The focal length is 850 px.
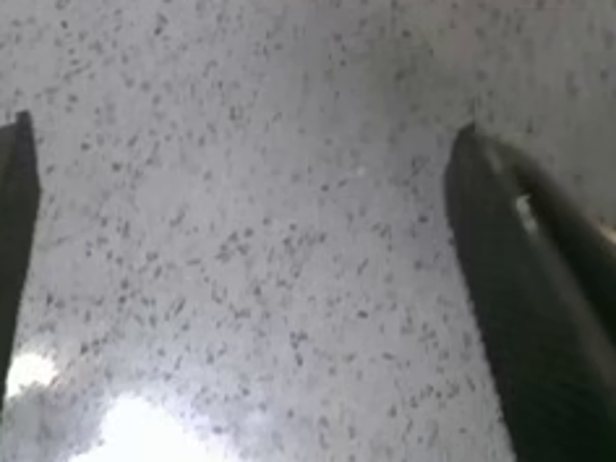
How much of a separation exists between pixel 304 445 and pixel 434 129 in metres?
0.122

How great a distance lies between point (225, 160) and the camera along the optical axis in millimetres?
309

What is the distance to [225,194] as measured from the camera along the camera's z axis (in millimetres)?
309

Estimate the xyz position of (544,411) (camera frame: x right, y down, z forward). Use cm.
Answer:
(2.8, 2.2, 10.9)

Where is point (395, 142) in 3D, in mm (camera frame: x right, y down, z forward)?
(30, -32, 310)

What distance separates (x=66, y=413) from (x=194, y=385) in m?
0.049

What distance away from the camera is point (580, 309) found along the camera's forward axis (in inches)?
4.07

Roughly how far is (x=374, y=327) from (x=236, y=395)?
0.181 ft

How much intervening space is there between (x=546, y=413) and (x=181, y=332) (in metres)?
0.215

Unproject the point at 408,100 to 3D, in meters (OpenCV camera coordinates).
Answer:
(0.035, -0.047, 0.310)

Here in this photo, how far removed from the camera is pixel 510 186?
0.124 metres

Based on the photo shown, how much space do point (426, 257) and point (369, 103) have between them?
58mm

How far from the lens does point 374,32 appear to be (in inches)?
12.19

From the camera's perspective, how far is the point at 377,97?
12.20 inches

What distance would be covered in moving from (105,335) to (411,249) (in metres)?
0.115

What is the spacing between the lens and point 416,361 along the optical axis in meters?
0.311

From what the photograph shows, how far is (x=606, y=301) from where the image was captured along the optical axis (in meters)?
0.109

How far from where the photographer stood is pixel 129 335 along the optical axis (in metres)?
0.308
